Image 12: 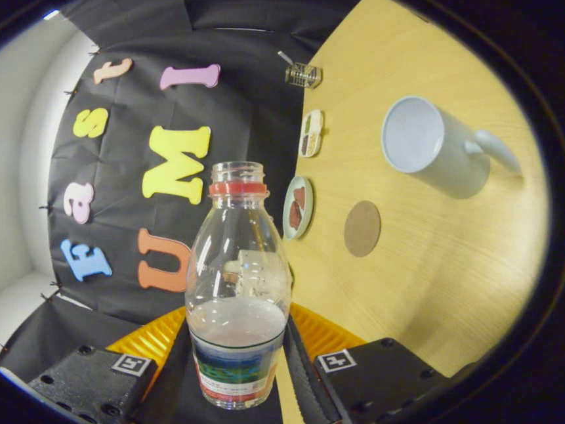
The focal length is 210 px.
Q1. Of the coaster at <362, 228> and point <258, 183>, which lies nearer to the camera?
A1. point <258, 183>

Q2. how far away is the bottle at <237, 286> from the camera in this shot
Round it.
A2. approximately 9 centimetres

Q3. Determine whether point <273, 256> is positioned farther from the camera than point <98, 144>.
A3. no

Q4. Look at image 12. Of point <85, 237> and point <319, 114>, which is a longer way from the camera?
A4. point <85, 237>

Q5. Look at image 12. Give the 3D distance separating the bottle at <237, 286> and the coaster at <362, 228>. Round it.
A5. approximately 30 centimetres

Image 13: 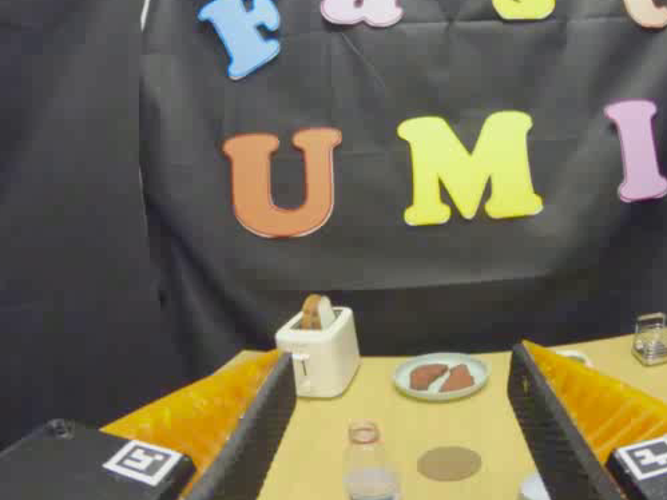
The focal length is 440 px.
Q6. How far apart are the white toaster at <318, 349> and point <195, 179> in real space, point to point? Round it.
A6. approximately 65 centimetres

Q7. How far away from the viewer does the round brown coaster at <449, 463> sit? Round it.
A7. approximately 57 centimetres

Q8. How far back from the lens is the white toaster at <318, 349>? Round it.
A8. approximately 83 centimetres

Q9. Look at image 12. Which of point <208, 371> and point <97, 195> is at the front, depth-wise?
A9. point <208, 371>

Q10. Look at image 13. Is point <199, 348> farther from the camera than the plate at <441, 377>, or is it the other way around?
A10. point <199, 348>

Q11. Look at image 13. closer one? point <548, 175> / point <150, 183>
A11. point <548, 175>

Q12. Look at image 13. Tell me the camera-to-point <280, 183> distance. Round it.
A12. approximately 113 centimetres

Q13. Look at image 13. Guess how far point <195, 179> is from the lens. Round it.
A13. approximately 116 centimetres

